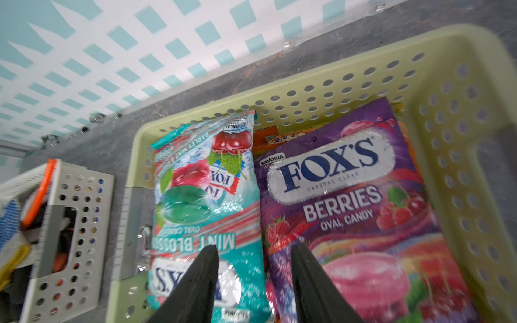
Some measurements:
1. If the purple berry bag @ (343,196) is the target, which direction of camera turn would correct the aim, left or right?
Right.
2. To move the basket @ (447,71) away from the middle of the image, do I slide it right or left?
Right.
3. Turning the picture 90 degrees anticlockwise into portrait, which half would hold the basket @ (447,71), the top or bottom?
Top.
